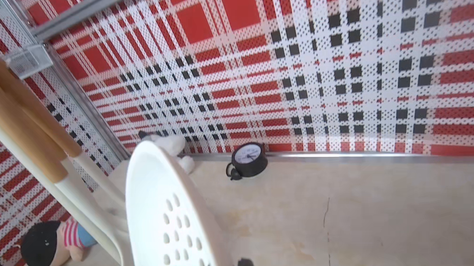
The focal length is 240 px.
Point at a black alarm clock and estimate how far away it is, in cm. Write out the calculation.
Location: (248, 159)
Edge pixels: (240, 146), (249, 176)
Size in pixels = sqrt((249 - 240)^2 + (176 - 146)^2) = 31 px
Actual size ≈ 8.4 cm
Depth = focal length * actual size / size in pixels = 240 * 8.4 / 31 = 65.0 cm
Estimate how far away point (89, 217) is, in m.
0.290
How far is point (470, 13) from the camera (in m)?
0.352
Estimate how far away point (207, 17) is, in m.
0.509
